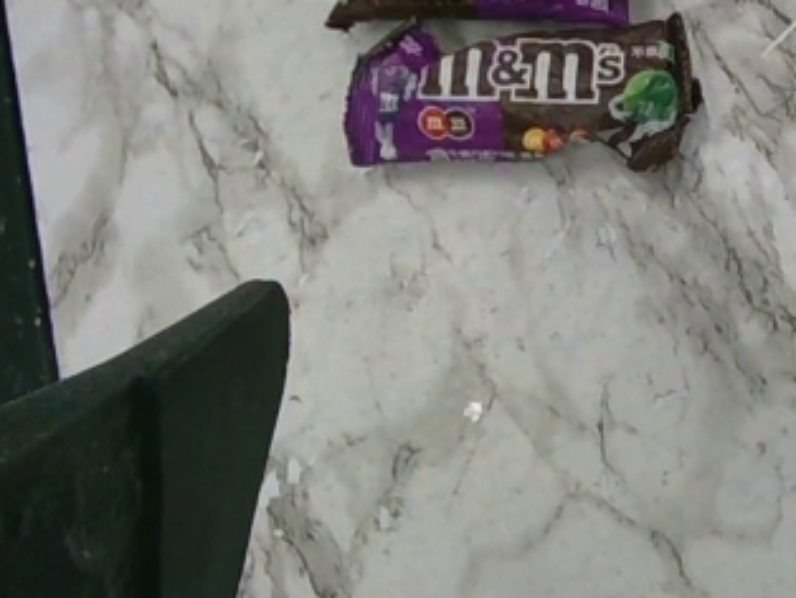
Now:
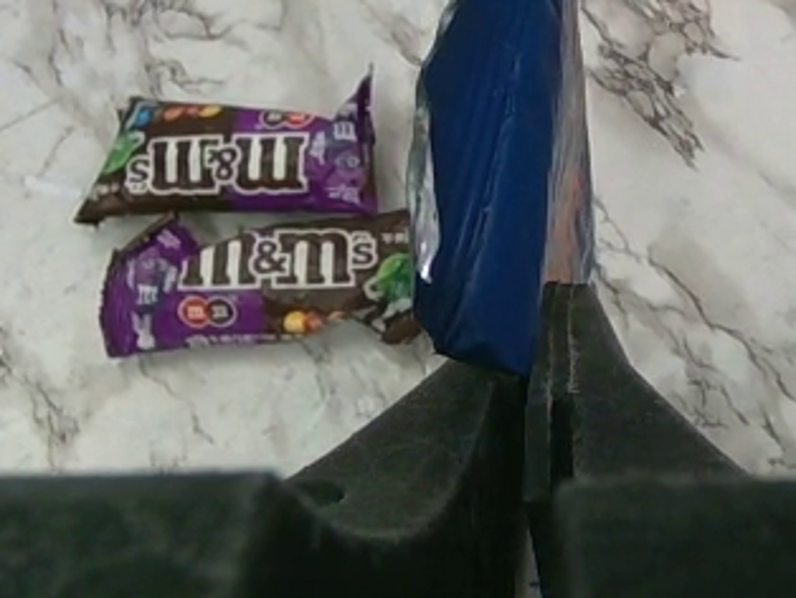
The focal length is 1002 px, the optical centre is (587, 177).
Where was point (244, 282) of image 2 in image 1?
[483, 93]
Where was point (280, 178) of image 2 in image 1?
out of view
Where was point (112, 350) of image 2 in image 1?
[356, 158]
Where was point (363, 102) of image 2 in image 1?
out of view
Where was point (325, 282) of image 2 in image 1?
[567, 98]
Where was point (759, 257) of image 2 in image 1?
out of view
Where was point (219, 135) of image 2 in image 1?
out of view
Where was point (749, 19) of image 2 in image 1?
out of view
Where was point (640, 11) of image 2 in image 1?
out of view
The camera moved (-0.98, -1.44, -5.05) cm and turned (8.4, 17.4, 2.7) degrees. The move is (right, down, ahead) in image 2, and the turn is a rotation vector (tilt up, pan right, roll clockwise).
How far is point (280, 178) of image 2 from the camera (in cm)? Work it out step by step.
Match in image 1: out of view, so can't triangulate
Estimated depth ≈ 37.9 cm
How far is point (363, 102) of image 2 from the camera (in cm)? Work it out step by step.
Match in image 1: out of view, so can't triangulate
Estimated depth ≈ 39.0 cm
